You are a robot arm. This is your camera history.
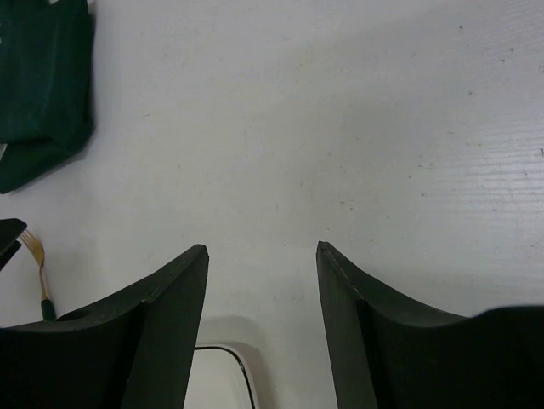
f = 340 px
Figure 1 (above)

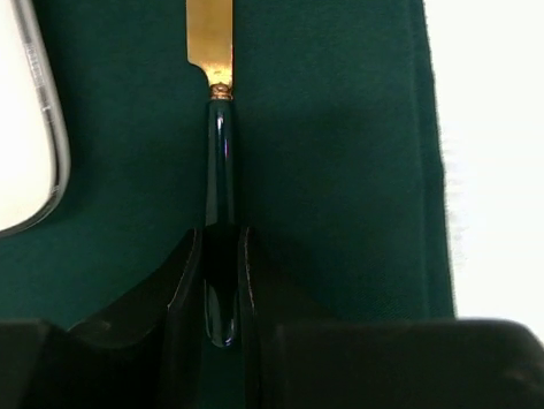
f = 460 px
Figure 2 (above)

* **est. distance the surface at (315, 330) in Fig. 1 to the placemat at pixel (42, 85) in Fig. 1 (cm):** 40.8
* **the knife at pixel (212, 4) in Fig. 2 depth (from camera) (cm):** 13.4
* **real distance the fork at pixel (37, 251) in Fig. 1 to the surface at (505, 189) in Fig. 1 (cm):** 54.5
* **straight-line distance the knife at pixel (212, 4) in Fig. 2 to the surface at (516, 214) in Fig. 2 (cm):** 11.3
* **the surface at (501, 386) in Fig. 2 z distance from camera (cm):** 3.3
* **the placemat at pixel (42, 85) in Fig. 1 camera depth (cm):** 39.0
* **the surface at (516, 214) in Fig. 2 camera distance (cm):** 14.4
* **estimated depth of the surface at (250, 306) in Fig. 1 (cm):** 25.7
